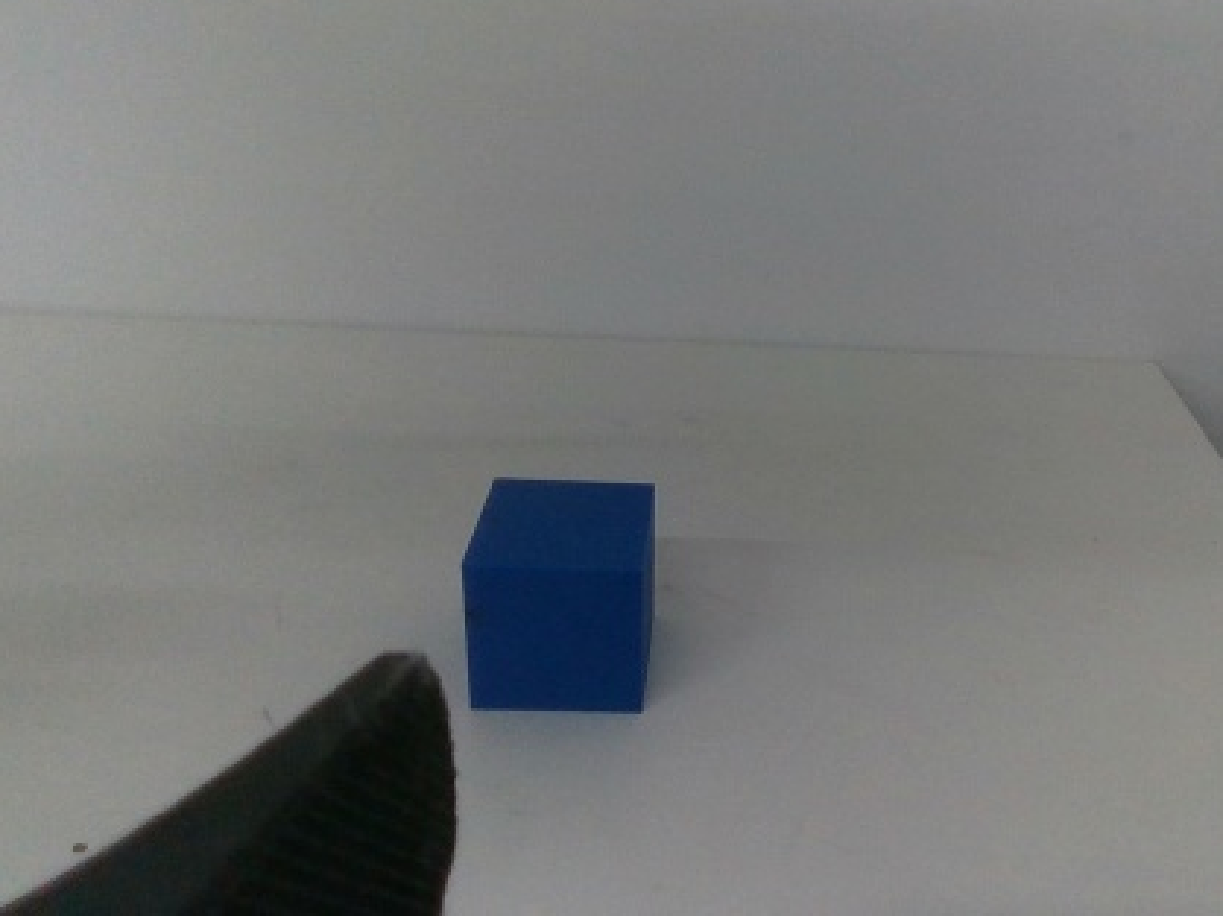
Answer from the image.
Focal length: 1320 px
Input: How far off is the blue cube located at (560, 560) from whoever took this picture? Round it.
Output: 0.37 metres, roughly.
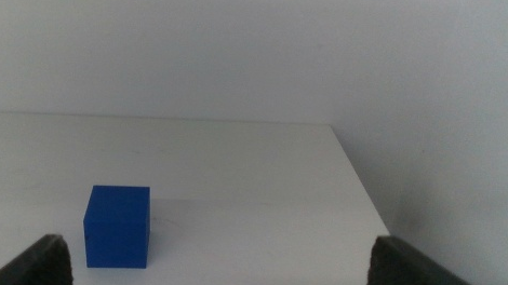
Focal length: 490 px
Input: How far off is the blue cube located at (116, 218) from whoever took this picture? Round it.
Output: 0.39 metres, roughly.
